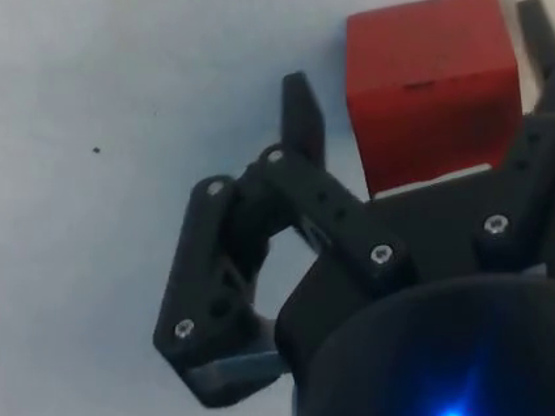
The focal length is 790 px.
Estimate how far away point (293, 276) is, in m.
0.345
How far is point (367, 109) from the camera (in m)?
0.229
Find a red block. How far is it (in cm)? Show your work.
Position in the image: (431, 64)
Endpoints: (348, 108), (516, 68)
Apparent size = √((516 − 348)² + (108 − 68)²) = 173 px
Actual size ≈ 4.8 cm
Distance from the camera = focal length × actual size / apparent size = 790 × 4.8 / 173 = 21.9 cm
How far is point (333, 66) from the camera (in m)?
0.279
